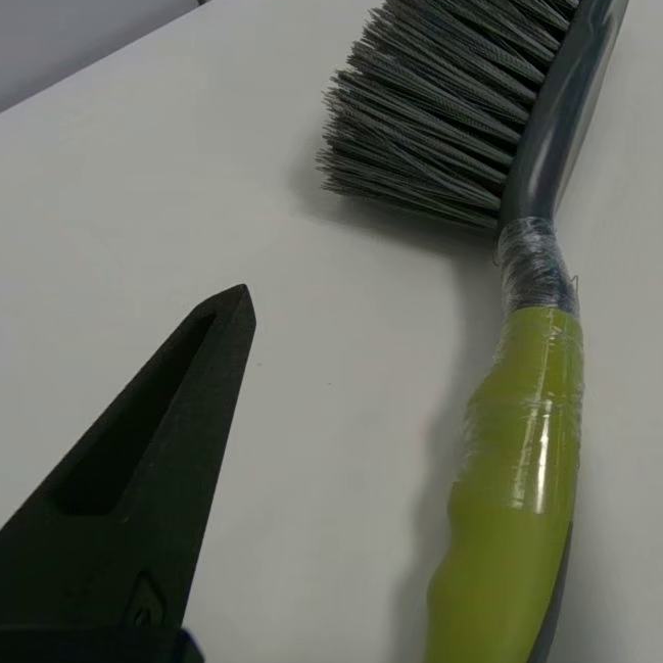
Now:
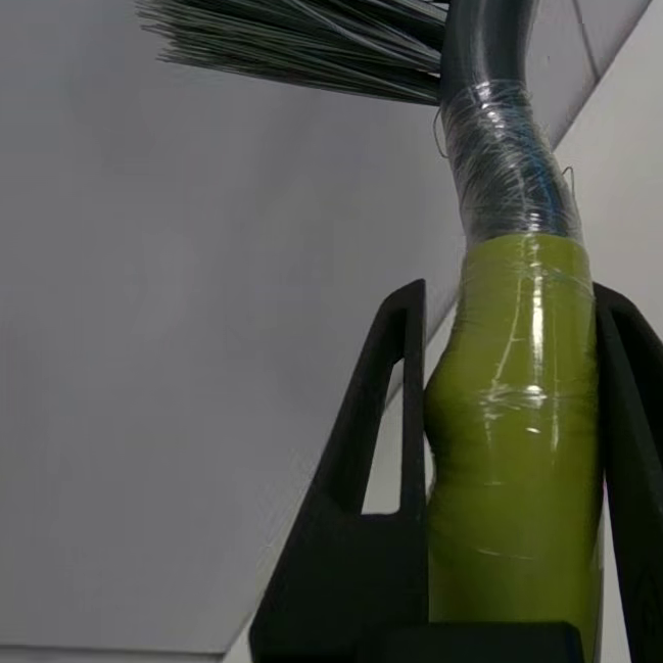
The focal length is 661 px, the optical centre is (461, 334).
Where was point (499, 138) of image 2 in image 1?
moved
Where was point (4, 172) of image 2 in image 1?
out of view
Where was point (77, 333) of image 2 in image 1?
out of view
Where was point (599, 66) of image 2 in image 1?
out of view
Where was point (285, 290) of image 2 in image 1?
out of view
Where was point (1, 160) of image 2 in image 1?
out of view
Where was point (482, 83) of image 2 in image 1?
moved
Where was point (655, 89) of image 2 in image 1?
[262, 43]
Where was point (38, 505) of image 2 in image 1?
out of view
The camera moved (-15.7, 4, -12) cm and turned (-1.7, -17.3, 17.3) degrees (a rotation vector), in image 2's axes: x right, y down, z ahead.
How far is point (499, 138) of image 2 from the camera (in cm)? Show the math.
Match in image 1: it moved, so can't triangulate
Depth by eye ≈ 11.3 cm
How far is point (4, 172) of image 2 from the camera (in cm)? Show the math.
Match in image 1: out of view, so can't triangulate
Depth by eye ≈ 20.4 cm
